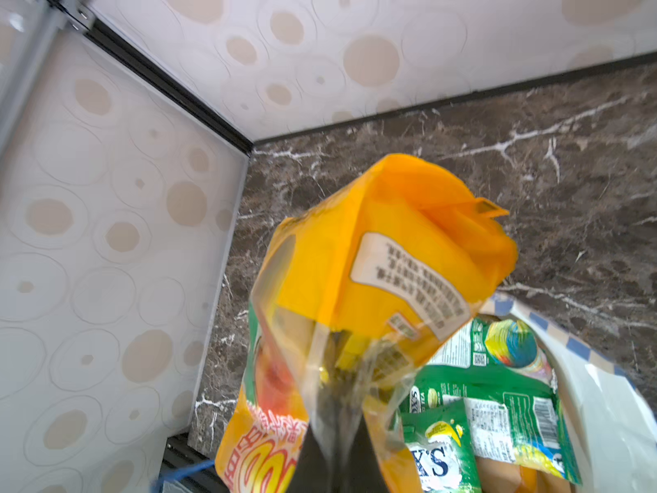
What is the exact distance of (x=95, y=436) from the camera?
55.0cm

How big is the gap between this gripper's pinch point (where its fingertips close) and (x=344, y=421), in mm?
26

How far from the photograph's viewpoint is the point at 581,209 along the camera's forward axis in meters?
0.37

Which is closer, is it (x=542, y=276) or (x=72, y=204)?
(x=542, y=276)

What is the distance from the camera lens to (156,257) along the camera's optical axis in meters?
0.64

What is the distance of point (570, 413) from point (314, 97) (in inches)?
24.92

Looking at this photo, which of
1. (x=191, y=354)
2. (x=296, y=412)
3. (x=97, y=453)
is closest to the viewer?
(x=296, y=412)

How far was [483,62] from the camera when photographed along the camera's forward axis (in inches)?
18.31

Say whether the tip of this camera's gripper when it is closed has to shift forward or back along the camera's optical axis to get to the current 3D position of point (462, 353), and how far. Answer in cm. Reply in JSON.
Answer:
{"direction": "forward", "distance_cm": 19.1}

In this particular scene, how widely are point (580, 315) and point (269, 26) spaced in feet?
2.05

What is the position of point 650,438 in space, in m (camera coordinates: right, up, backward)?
(0.177, -0.099, -0.146)

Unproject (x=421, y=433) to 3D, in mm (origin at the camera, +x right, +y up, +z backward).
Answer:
(91, -169, -265)

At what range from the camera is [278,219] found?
2.175 ft

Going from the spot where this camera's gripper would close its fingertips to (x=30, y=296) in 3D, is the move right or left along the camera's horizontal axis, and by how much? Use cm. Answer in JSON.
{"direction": "left", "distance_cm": 49.2}

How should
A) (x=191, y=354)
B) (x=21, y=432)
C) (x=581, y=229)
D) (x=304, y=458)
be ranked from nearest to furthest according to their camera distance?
(x=304, y=458) → (x=581, y=229) → (x=21, y=432) → (x=191, y=354)

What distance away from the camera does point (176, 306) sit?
67.9cm

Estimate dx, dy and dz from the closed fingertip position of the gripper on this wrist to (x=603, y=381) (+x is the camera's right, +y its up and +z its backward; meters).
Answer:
(0.171, -0.030, -0.074)

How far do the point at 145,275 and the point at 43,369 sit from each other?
0.21 meters

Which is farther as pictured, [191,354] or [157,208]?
[191,354]

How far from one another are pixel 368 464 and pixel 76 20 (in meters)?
0.74

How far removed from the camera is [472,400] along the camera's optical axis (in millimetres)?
259

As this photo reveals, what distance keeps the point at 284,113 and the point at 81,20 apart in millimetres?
377

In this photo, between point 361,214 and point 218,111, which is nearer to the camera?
point 361,214

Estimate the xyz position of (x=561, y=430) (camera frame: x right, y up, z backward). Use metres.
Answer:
(0.195, -0.144, -0.225)

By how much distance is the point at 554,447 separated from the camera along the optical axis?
0.22 meters

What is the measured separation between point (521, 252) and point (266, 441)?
0.42 meters

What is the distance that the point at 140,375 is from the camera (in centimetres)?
61.5
